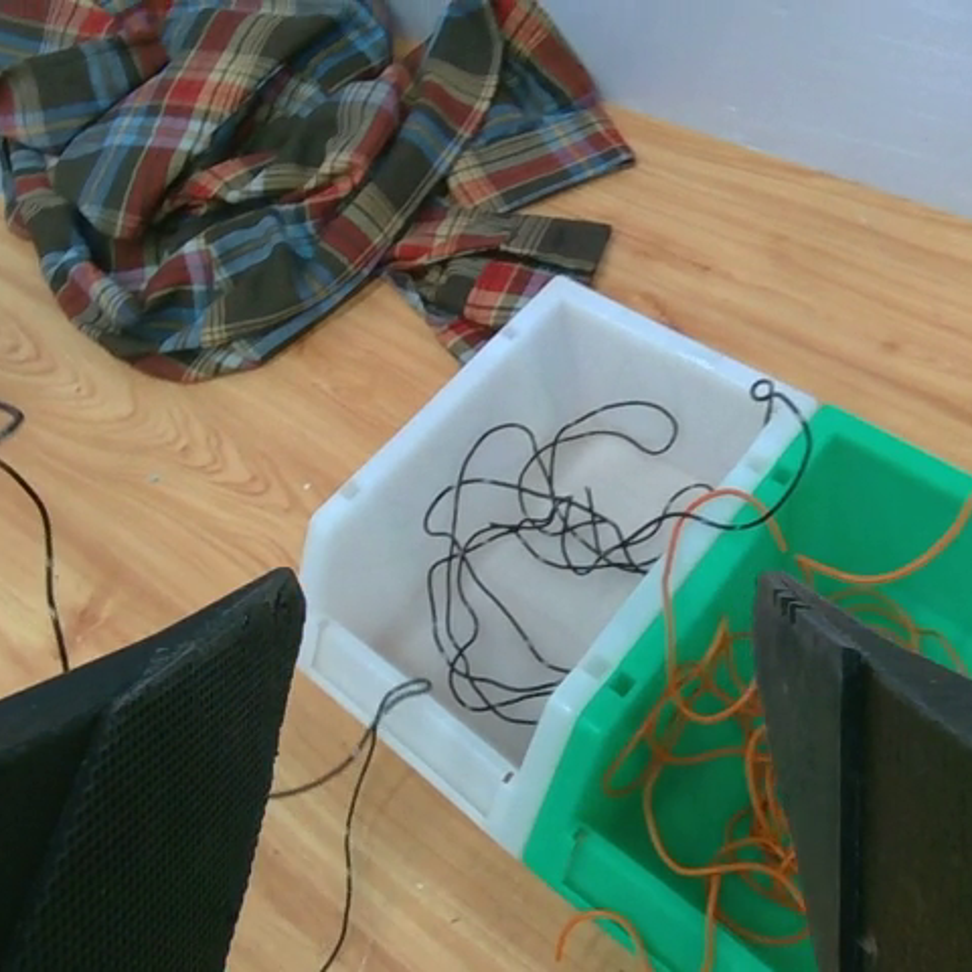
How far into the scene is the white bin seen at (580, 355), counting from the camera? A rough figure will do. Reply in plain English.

The distance from the camera to the white bin comes out to 36 cm.

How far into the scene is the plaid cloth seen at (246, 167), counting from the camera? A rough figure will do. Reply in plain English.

The distance from the camera to the plaid cloth comes out to 49 cm.

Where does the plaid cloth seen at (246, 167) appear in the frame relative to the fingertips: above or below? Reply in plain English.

In the frame, the plaid cloth seen at (246, 167) is above the fingertips.

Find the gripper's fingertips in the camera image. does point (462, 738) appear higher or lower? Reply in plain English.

Point (462, 738) is lower in the camera image.

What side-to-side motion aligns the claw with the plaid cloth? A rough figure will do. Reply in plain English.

Compared with the fingertips, the plaid cloth sits off to the side by 18 cm left.

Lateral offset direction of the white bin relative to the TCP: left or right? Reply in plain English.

The white bin is positioned to the gripper's right.

